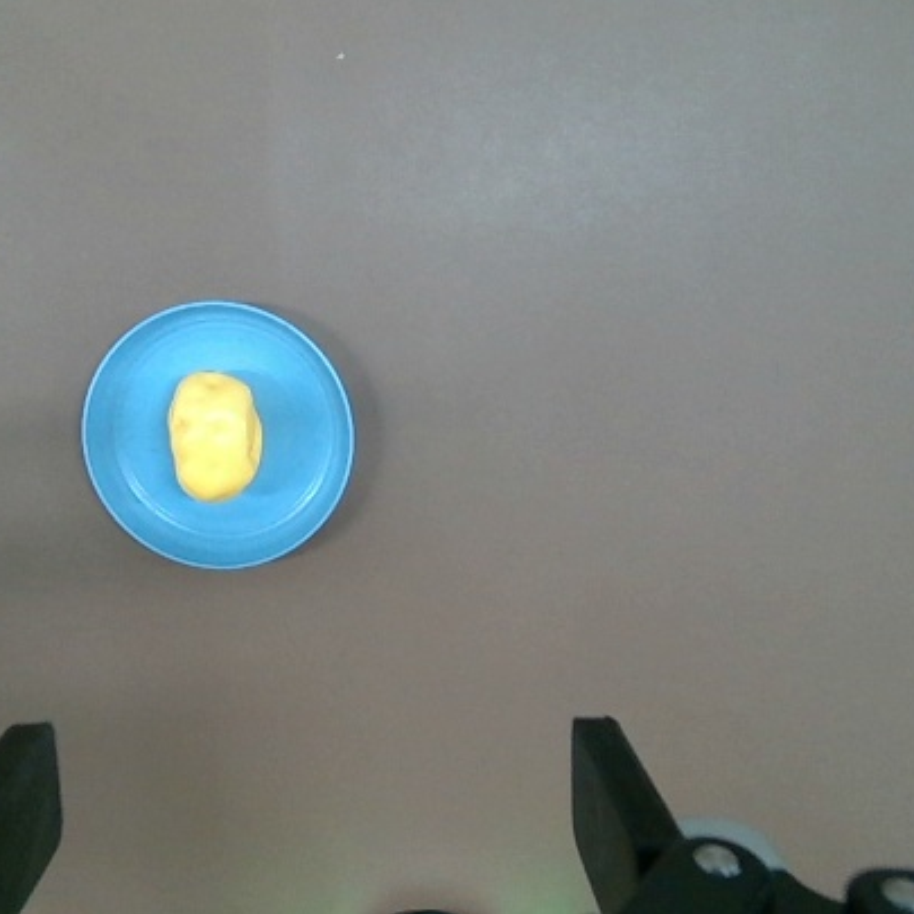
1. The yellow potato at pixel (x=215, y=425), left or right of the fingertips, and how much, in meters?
left by 0.093 m
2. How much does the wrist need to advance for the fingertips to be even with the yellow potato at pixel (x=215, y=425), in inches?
17.3 in
